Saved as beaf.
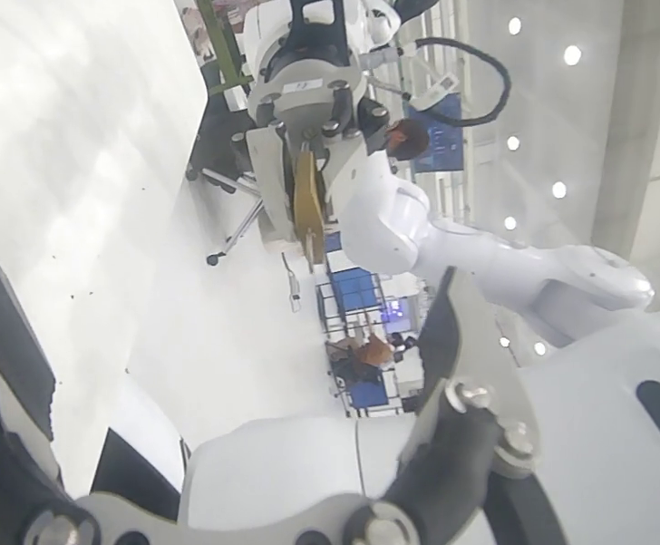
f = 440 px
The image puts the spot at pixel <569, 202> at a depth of 5.2m.
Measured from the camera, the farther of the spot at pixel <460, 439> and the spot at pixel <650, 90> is the spot at pixel <650, 90>.
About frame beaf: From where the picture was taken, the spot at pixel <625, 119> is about 4.3m away.
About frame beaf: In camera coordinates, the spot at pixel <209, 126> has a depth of 2.5m.
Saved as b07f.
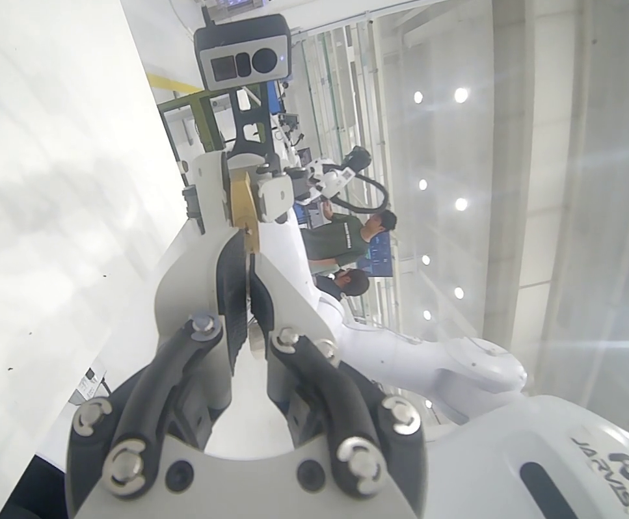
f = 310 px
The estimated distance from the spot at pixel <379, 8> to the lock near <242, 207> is 4.5m.
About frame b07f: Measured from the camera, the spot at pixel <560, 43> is 3.0m away.
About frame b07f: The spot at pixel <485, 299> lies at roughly 5.0m from the camera.
